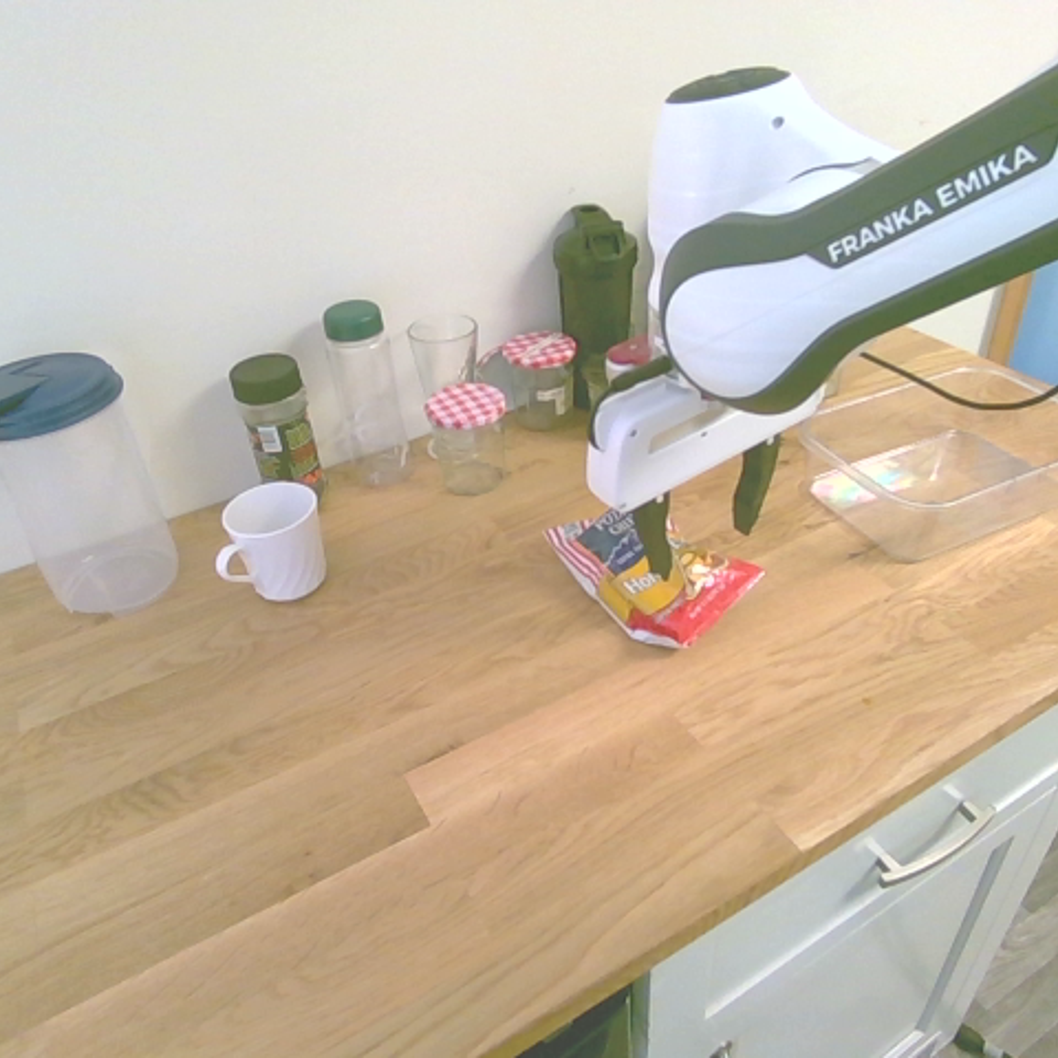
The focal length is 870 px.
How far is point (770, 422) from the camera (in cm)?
63.8
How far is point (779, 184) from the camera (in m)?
0.475
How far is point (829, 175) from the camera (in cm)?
44.3
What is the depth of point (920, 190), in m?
0.334
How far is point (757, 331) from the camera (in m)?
0.400
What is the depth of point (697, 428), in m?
0.597
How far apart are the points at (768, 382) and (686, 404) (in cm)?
16.2
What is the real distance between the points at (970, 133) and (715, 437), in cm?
30.6
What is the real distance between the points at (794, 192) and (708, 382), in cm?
10.2
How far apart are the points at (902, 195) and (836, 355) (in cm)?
7.5
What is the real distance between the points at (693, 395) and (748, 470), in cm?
13.1
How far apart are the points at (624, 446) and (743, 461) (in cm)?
15.8
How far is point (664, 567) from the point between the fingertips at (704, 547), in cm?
5.1
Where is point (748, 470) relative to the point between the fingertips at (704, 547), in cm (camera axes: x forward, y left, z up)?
-2.5, -2.9, 6.1
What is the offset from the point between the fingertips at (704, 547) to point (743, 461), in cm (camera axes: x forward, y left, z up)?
-2.5, -2.6, 6.8
